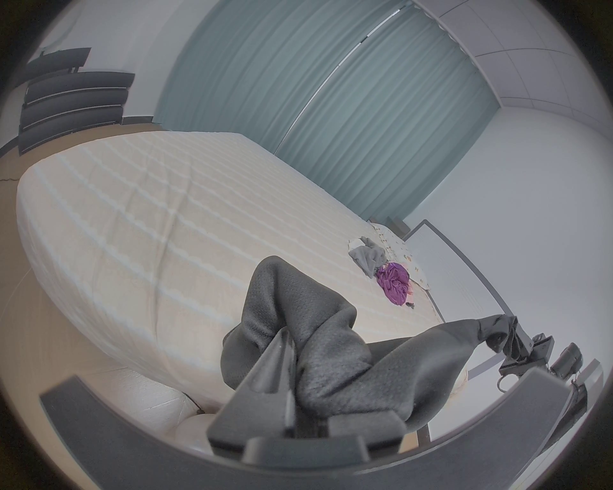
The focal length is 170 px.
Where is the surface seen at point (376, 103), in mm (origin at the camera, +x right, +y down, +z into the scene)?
(679, -1358, 1221)

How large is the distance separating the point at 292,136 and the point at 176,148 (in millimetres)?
1276

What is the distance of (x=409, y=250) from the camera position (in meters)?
1.55

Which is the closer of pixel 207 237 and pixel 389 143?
pixel 207 237

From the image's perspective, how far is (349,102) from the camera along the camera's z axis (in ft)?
4.08

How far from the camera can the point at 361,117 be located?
4.311ft

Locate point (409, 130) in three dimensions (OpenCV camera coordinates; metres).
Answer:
(1.071, -1.179, 1.327)

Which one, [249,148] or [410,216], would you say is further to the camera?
[410,216]

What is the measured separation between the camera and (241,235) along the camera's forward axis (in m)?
0.39

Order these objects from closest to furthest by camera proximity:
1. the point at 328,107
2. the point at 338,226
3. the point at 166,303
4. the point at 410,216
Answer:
the point at 166,303 < the point at 338,226 < the point at 328,107 < the point at 410,216

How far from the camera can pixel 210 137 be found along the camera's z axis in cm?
73.3

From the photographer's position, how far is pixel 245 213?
1.502ft

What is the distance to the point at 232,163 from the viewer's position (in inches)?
25.65

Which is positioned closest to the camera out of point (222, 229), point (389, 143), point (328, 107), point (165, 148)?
point (222, 229)

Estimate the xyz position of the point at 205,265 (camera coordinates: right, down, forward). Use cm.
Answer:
(-18.1, 3.8, 26.9)

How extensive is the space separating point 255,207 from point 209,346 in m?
0.41

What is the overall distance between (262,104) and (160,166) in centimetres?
147.4

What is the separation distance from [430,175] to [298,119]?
1588 millimetres

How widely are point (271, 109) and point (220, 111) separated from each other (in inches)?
21.73

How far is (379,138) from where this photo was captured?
141.3 cm

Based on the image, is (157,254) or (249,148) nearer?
(157,254)

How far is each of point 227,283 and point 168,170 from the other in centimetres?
38.4

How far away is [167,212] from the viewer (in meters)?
0.28
